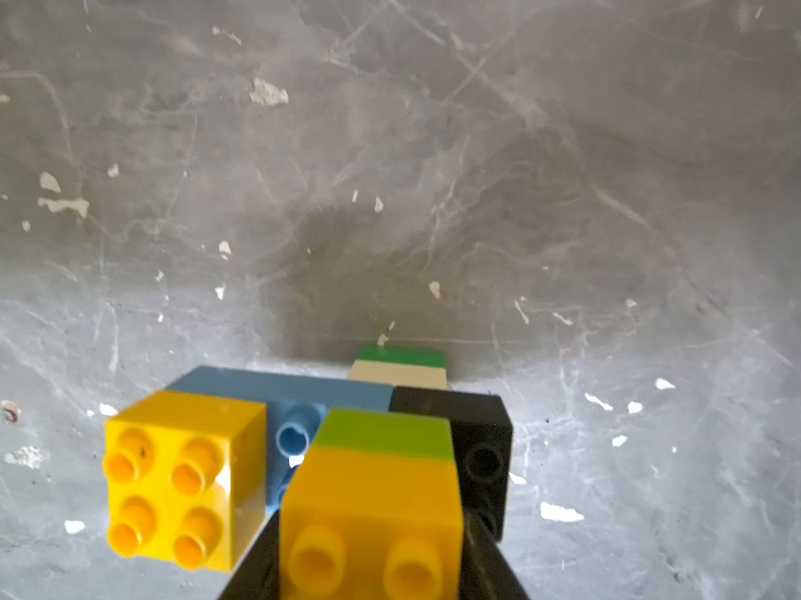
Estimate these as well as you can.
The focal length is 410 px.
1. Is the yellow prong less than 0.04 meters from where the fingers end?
Yes
